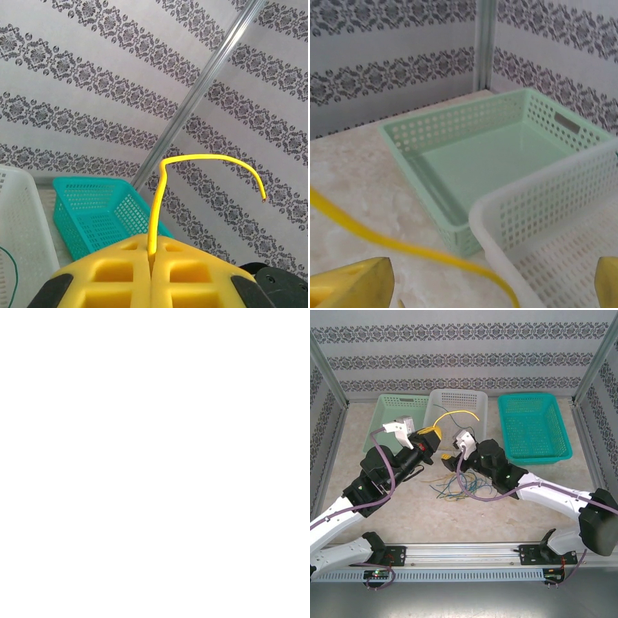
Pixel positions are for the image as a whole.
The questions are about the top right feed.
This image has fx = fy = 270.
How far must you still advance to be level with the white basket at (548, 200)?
Approximately 0.240 m.
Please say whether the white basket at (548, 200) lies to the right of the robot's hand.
Yes.
